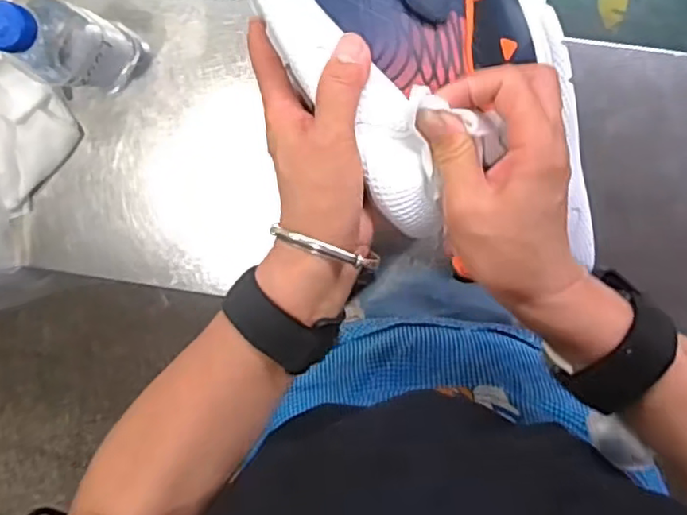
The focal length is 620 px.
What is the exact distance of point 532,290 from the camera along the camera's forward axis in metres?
0.292

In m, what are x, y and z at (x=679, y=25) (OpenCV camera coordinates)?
(0.300, -0.210, 0.539)

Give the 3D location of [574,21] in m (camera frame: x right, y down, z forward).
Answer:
(0.203, -0.210, 0.529)

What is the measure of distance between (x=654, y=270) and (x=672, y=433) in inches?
10.67

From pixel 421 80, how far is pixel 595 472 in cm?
20.3

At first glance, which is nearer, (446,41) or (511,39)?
(446,41)

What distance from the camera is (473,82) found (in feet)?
0.940

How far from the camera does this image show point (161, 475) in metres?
0.308

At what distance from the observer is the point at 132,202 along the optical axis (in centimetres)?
54.9

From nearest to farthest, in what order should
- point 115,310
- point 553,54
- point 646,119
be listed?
point 553,54 < point 646,119 < point 115,310

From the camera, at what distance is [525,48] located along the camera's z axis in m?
0.422

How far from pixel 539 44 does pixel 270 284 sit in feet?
0.857

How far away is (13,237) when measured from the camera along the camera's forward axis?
0.555 meters

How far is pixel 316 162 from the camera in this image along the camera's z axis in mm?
284

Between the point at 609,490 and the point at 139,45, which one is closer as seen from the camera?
the point at 609,490

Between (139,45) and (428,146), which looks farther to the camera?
(139,45)

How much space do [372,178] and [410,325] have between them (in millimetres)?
197

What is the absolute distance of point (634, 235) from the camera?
531 mm

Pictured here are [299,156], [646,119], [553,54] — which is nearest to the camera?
[299,156]

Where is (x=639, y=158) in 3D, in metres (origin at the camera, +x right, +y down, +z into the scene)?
(0.248, -0.086, 0.519)

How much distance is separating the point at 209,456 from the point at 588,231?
0.304m

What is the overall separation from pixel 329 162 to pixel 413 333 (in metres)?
0.218

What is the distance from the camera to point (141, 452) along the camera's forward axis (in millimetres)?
310
